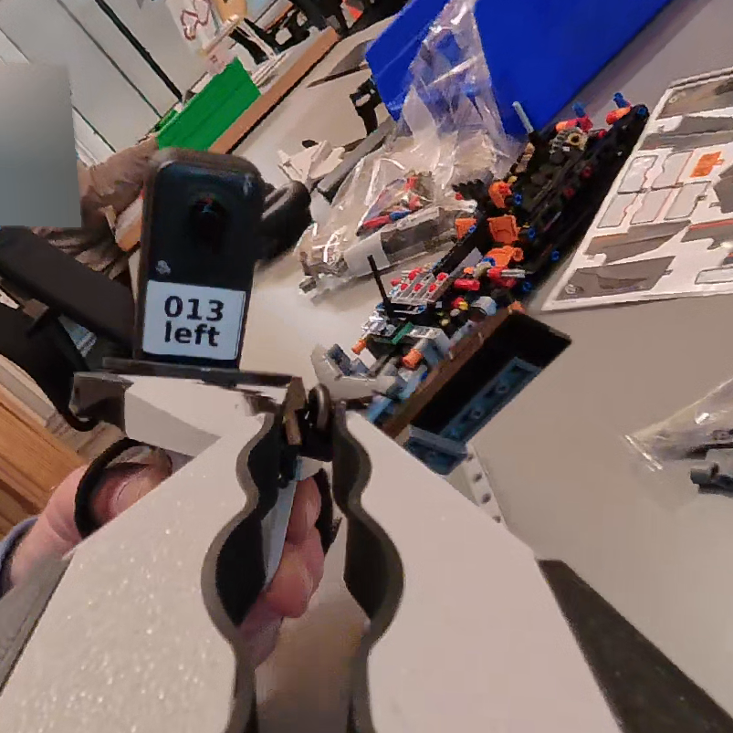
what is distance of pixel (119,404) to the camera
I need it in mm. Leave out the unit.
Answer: 209
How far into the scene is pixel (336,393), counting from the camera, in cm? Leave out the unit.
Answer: 42.9
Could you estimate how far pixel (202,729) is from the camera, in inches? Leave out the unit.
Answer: 2.6
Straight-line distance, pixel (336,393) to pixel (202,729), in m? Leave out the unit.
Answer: 0.364
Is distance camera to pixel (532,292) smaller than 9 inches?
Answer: no
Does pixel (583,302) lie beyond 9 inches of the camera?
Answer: yes
